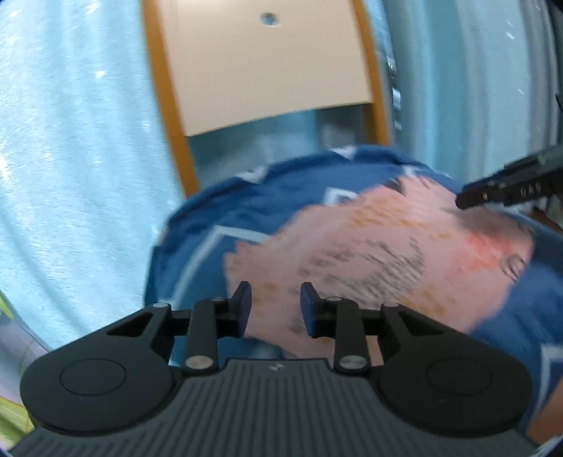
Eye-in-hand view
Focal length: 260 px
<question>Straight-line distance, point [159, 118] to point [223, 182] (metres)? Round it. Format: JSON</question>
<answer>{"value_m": 0.16}</answer>
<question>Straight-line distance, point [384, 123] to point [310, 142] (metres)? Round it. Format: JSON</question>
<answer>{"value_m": 0.15}</answer>
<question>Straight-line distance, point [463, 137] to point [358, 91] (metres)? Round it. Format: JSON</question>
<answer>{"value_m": 0.25}</answer>
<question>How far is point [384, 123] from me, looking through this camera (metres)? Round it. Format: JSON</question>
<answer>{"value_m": 0.45}</answer>
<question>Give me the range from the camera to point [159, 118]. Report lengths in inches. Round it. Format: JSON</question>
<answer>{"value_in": 14}</answer>
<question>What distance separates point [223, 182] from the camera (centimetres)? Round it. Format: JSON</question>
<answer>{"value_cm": 36}</answer>
